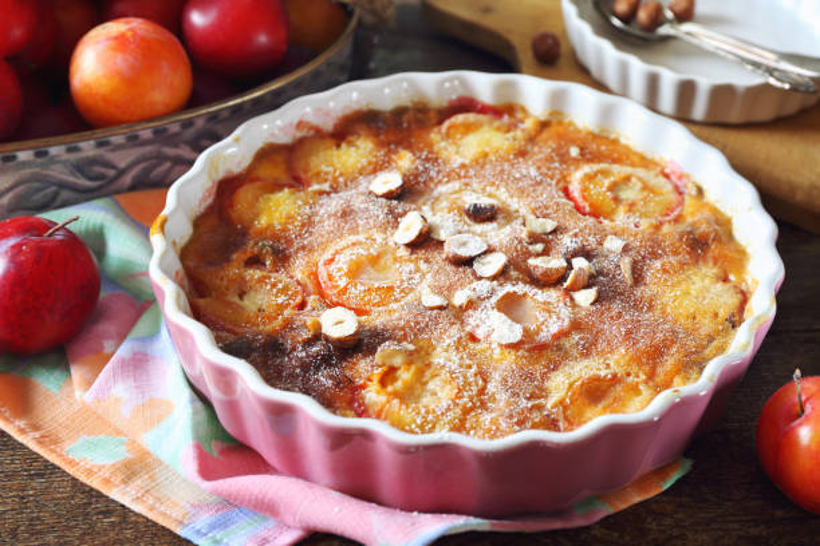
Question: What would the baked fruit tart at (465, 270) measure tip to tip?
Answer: 23.7 centimeters

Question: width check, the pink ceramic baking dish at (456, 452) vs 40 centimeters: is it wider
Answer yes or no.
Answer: No

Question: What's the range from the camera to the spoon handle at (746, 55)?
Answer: 63.9 centimeters

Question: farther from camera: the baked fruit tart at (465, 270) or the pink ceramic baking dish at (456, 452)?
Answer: The baked fruit tart

